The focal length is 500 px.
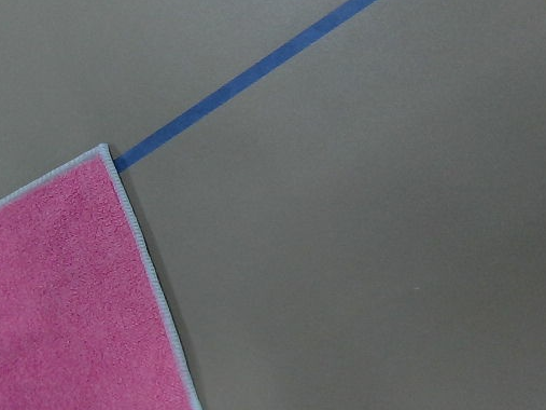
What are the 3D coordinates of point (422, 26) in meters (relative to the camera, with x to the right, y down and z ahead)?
(0.089, -0.106, 0.297)

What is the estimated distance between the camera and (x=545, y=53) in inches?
11.00

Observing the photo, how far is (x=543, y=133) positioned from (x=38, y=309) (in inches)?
13.18

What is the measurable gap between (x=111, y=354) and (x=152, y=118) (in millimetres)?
158

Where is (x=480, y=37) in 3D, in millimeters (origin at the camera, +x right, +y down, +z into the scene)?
(120, -97, 288)

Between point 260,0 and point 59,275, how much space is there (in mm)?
227

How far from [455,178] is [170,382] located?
8.32 inches

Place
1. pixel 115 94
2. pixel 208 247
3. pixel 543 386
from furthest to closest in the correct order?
pixel 115 94
pixel 208 247
pixel 543 386

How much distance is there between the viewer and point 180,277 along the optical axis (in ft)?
1.049

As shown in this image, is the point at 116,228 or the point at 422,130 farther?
the point at 116,228

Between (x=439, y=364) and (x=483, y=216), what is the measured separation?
0.284 ft

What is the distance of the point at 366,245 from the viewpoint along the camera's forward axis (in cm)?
29.4

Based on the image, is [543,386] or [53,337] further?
[53,337]

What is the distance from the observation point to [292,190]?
30.7 cm

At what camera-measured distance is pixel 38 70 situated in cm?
35.9

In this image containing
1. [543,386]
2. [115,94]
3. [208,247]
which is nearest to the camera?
[543,386]

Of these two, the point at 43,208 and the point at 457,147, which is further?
the point at 43,208

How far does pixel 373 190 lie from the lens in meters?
0.296

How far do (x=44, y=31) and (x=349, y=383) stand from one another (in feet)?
1.049

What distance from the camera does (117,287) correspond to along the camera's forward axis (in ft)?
1.069

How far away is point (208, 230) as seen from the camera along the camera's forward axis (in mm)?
318

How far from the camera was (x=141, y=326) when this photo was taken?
319mm

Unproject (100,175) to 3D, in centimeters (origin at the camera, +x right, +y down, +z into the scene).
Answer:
(-11.7, -2.0, 33.7)
